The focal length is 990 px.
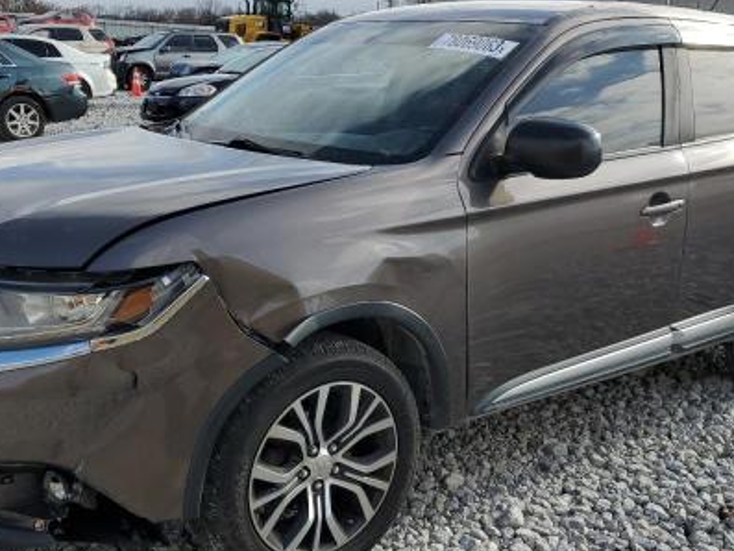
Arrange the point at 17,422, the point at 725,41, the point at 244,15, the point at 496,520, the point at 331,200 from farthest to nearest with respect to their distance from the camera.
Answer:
the point at 244,15, the point at 725,41, the point at 496,520, the point at 331,200, the point at 17,422

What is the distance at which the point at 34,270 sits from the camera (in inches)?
102

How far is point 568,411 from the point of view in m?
4.50

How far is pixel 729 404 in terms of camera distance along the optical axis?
4677 millimetres

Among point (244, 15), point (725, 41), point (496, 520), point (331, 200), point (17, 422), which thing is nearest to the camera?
point (17, 422)

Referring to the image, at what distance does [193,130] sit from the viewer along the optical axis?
3909mm

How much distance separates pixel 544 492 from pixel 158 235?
1.91 meters

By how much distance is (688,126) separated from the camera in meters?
4.00

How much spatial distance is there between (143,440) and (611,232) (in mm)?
1902

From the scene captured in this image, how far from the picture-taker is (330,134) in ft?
11.5

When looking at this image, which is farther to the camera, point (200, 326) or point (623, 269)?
point (623, 269)

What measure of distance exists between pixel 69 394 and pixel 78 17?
3715cm

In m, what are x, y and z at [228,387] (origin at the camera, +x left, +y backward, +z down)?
(0.38, -2.70, 0.31)

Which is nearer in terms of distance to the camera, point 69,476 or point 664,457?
point 69,476

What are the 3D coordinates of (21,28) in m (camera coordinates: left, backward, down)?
(9.40, -27.35, -6.70)

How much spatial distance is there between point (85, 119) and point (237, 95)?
14178 mm

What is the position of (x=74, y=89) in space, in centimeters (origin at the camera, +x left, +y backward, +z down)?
(416, -1429, -264)

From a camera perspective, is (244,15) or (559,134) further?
(244,15)

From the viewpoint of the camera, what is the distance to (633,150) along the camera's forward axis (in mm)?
3768

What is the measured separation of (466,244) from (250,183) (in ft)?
2.41

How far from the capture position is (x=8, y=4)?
7615 cm

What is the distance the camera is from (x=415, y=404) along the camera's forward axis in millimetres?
3170

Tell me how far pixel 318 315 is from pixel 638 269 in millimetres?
1517
